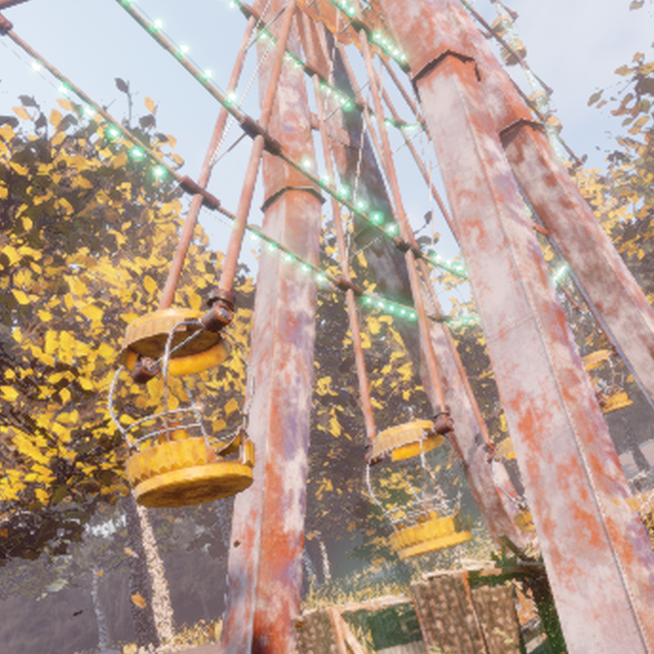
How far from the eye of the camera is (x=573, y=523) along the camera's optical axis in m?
8.04

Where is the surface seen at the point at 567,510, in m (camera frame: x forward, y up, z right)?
(8.19, -2.66, 3.50)

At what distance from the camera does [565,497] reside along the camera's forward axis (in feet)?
27.2

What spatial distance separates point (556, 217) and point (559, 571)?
12931 mm

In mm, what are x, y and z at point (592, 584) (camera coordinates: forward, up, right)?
(7483, -3489, 3595)

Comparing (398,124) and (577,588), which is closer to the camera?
(577,588)

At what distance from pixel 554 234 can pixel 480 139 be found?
6492 mm

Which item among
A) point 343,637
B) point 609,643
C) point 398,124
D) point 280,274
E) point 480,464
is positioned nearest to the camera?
point 609,643

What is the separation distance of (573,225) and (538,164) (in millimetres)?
2095

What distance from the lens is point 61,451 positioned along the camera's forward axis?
14.7 meters

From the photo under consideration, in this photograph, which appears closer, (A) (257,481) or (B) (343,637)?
(B) (343,637)

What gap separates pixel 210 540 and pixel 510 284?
6409 centimetres

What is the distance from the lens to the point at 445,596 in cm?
908

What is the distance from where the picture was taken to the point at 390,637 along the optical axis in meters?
12.7

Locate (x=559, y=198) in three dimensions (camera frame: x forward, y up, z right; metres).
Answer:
(18.09, 3.84, 7.11)

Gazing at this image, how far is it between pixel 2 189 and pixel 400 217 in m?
11.4

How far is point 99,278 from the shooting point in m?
47.8

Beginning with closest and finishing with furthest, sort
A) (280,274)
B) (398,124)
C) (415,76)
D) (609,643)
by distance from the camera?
(609,643) < (415,76) < (280,274) < (398,124)

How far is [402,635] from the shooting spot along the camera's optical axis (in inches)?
512

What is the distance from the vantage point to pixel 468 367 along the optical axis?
46151 mm

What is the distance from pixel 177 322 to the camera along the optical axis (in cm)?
925

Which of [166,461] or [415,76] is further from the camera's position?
[415,76]

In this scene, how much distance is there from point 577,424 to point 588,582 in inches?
91.6
